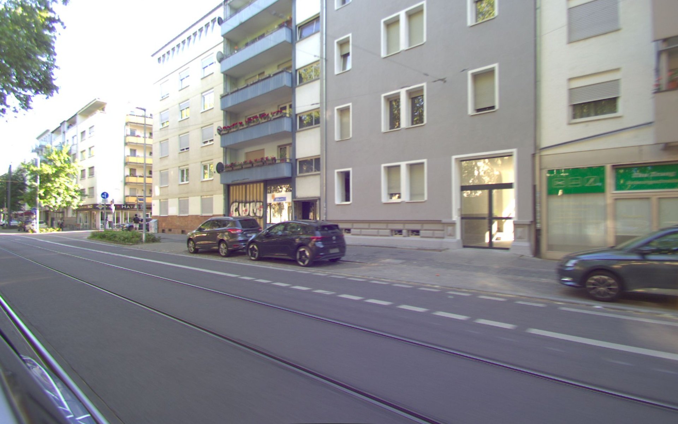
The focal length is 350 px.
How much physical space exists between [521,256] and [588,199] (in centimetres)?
283

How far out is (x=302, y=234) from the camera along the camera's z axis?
1205 centimetres

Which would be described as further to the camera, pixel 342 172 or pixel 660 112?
pixel 342 172

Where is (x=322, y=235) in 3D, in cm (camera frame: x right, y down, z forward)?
(-38, 81, 1186)

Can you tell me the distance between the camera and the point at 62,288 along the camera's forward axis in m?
7.75

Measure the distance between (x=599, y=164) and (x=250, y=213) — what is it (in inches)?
769

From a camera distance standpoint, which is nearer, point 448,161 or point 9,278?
point 9,278

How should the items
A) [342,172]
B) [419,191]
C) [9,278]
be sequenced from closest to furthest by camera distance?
1. [9,278]
2. [419,191]
3. [342,172]

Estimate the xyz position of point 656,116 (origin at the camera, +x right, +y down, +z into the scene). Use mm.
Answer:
(8768, -2498, 9571)

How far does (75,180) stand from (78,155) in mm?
3904

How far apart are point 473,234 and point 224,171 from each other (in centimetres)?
1741

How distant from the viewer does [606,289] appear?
22.2ft

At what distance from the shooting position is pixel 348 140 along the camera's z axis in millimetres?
18411

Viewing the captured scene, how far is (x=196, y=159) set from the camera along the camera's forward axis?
96.3 feet

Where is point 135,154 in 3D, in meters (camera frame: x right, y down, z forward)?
(-28.88, -7.87, 51.16)

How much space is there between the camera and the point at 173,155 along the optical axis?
32.3 meters

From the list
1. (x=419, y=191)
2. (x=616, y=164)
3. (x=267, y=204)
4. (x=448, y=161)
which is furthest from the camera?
(x=267, y=204)

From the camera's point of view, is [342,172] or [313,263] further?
[342,172]

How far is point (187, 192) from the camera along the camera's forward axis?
99.5ft

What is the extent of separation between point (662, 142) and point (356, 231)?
11.9 meters

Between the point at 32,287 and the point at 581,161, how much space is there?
52.7ft

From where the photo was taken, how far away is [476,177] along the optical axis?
54.1ft

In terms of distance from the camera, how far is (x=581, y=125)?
11.9 meters
